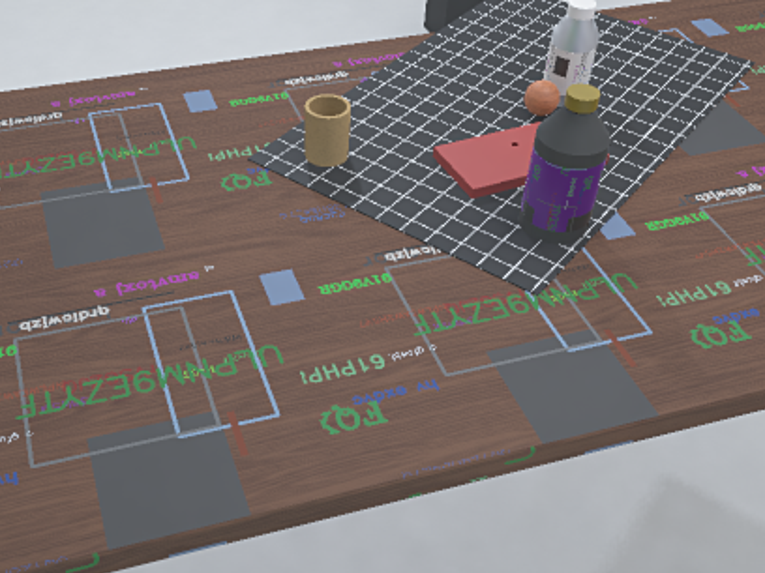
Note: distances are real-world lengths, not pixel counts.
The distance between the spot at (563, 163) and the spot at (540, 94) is 23.6 cm.
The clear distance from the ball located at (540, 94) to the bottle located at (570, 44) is 0.7 cm.
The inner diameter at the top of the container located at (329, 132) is 4.0 cm.
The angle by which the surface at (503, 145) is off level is 1 degree.
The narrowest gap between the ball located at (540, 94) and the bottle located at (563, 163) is 15.6 cm.
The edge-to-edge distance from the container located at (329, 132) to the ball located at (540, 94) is 22.1 cm.
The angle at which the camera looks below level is 41 degrees.
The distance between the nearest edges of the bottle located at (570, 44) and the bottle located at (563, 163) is 19.5 cm.
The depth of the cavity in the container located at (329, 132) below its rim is 5.6 cm.
